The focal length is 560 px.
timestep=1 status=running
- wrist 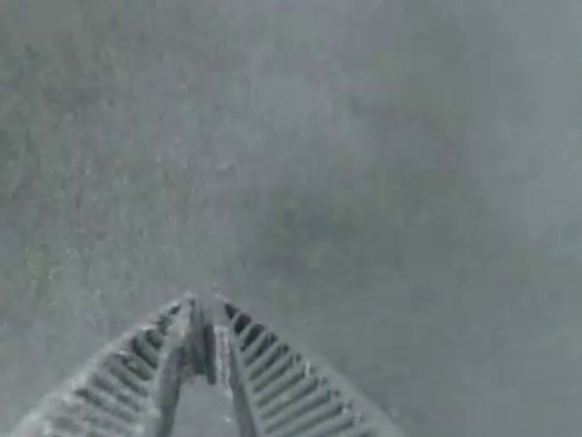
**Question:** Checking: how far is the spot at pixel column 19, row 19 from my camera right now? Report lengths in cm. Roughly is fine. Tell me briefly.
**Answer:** Looks like 18 cm.

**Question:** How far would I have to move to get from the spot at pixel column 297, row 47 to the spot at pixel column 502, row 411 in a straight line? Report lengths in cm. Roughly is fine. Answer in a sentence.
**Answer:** I get 15 cm.

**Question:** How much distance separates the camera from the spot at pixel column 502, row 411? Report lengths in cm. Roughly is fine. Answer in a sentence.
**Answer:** The camera is 21 cm from the spot at pixel column 502, row 411.

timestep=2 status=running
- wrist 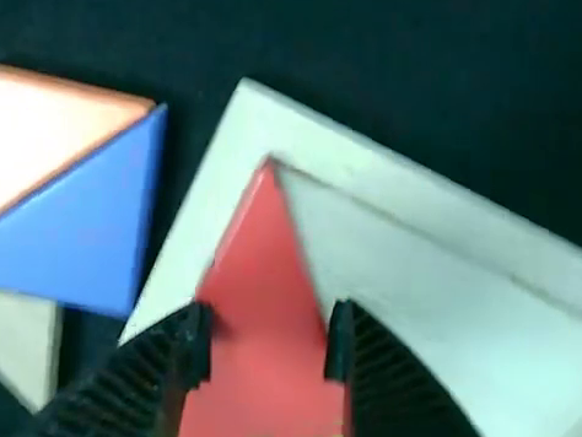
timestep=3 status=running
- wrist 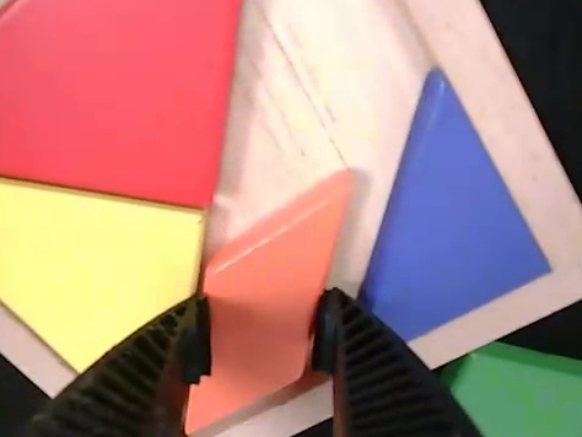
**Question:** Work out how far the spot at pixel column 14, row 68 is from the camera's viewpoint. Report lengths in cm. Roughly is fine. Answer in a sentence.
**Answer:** That's 10 cm.

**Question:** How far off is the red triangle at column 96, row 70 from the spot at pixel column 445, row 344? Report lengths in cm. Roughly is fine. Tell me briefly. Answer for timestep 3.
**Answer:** Around 9 cm.

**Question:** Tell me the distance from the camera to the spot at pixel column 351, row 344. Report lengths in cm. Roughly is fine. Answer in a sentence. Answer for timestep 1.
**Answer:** It's roughly 20 cm from the lens.

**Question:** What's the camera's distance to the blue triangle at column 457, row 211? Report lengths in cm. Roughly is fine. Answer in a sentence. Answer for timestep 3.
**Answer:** I'd say 11 cm.

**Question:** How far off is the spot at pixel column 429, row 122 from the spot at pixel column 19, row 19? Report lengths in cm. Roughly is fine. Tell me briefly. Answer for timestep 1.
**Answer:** Close to 15 cm.

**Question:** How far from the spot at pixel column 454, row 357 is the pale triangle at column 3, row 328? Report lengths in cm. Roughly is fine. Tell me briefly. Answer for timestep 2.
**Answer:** Around 11 cm, point to point.

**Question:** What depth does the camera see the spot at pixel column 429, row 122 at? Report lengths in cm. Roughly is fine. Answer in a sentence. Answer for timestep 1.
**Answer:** Its depth is about 21 cm.

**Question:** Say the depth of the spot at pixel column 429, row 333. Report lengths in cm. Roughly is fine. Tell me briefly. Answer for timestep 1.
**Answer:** Approximately 20 cm.

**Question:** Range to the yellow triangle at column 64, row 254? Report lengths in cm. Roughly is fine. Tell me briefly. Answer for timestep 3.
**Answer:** Maybe 11 cm.

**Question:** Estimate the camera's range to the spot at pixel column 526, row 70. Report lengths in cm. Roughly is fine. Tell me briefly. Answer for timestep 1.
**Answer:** Maybe 23 cm.

